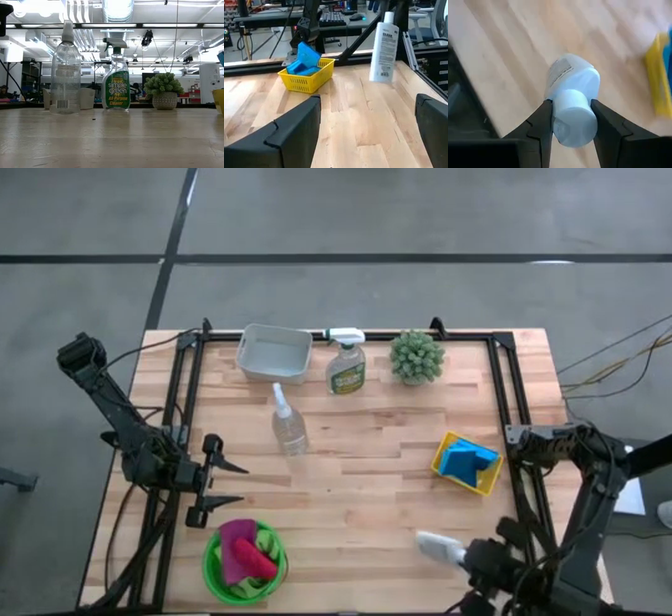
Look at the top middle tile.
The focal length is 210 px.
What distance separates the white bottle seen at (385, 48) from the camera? Looks like 51.5 centimetres.
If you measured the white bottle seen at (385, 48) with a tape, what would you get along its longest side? It's about 17.9 centimetres long.
